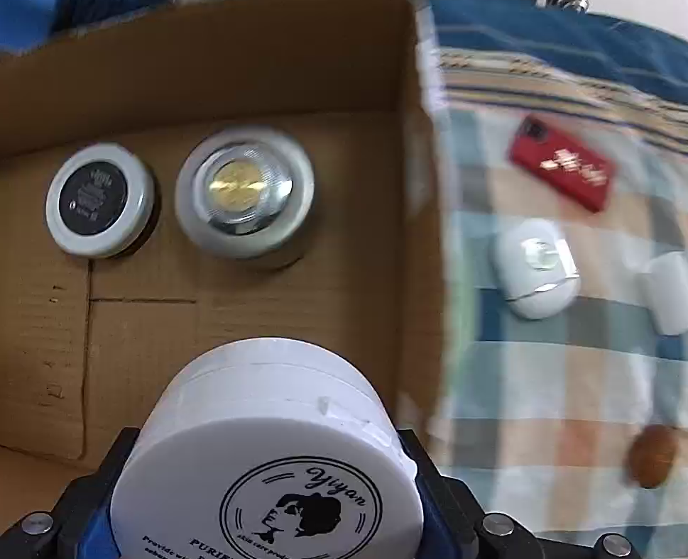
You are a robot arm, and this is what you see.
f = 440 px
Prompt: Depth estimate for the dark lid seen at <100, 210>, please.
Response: 9.0 inches

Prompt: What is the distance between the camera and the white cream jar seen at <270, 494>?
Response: 3.0 inches

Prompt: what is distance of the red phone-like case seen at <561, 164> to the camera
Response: 9.7 inches

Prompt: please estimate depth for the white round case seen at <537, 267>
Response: 9.6 inches

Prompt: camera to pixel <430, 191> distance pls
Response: 6.2 inches

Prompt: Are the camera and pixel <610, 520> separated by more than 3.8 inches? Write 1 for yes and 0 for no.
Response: 1

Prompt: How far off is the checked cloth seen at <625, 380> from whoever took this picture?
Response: 9.1 inches

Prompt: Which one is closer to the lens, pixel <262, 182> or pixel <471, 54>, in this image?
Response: Pixel <262, 182>

